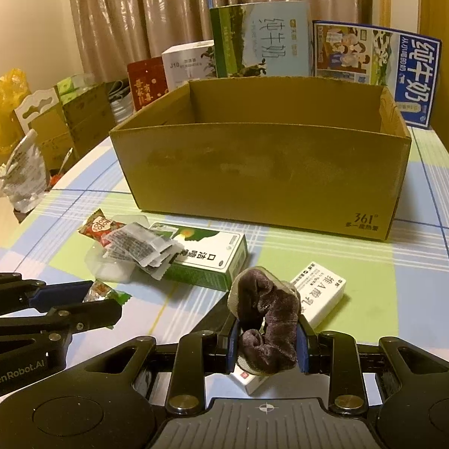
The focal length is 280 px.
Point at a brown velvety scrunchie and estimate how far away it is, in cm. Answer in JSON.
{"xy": [257, 296], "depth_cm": 13.6}
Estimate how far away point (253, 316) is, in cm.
13.5
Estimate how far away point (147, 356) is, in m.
0.077
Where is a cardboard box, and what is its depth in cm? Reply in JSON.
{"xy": [297, 152], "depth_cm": 25.0}
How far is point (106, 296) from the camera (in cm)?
17.1
